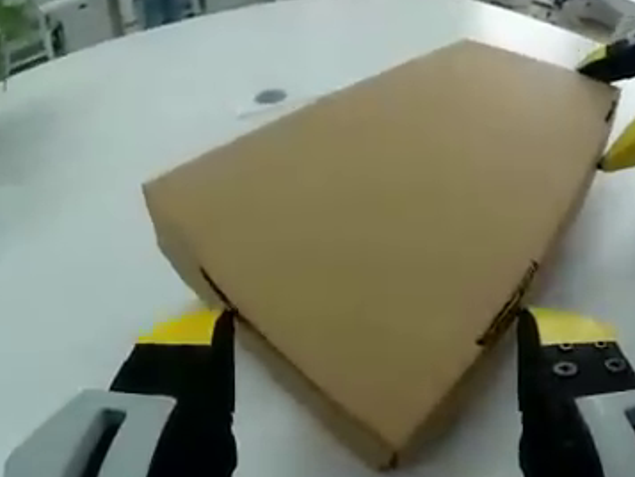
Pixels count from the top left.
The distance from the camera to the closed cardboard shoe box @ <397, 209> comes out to 14 centimeters.
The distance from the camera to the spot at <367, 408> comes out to 10 centimeters.
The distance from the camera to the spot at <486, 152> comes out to 16 centimeters.
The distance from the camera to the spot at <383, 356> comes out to 10 centimeters.
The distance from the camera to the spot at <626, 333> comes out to 17 centimeters.
